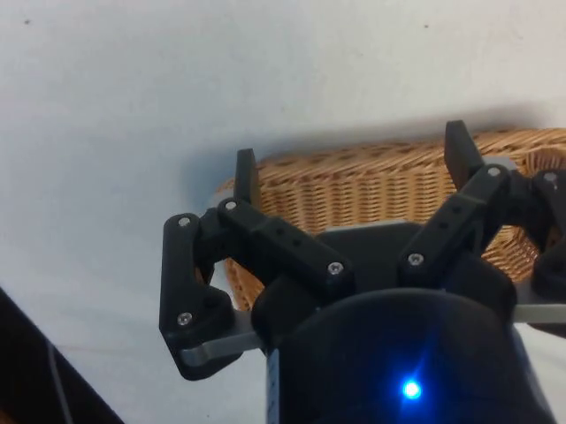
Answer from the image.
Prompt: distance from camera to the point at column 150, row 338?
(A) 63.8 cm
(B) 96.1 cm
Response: (A) 63.8 cm

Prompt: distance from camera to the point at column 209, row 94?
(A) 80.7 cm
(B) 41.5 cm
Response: (B) 41.5 cm

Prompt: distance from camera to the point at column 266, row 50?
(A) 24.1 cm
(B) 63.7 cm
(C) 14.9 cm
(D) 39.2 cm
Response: (D) 39.2 cm

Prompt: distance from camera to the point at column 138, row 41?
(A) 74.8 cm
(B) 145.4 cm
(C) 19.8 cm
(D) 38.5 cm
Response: (D) 38.5 cm

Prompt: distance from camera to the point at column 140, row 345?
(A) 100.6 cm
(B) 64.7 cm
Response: (B) 64.7 cm

